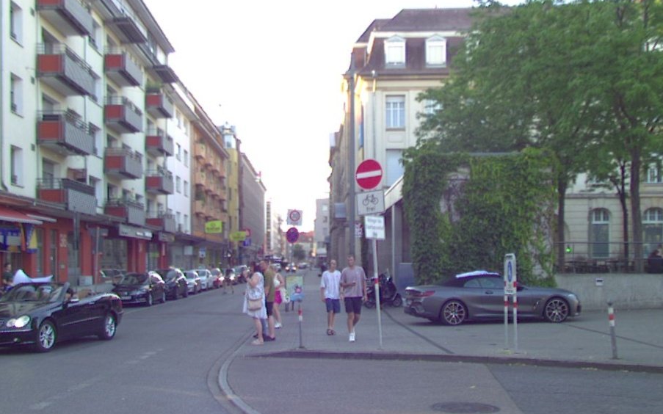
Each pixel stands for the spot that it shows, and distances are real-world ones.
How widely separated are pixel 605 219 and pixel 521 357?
5446cm

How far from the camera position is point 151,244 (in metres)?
52.5

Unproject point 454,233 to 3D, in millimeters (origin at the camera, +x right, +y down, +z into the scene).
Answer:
(3838, 840, 23435)

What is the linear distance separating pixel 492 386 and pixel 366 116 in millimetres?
53954

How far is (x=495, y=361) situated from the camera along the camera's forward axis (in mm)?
12517

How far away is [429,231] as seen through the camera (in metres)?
23.4

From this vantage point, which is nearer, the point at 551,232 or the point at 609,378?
the point at 609,378

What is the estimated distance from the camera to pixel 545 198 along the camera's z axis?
2365cm

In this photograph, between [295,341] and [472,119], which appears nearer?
[295,341]

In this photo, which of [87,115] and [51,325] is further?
[87,115]

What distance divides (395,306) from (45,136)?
16282 millimetres

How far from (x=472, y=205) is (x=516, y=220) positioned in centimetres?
148

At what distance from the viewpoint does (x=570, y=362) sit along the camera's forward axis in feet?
39.7

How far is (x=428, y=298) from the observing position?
1950 cm

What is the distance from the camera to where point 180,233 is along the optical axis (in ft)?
203

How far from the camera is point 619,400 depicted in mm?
9009

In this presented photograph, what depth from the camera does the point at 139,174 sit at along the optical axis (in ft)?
145

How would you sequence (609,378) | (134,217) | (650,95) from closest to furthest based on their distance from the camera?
(609,378), (650,95), (134,217)

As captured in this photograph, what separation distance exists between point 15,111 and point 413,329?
63.6 feet

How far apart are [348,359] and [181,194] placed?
54.5m

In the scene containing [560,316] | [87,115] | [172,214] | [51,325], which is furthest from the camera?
[172,214]

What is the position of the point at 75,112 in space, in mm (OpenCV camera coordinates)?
(-12828, -4608, 36363)

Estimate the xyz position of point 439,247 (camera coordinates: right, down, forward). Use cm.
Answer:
(338, 127, 2340)
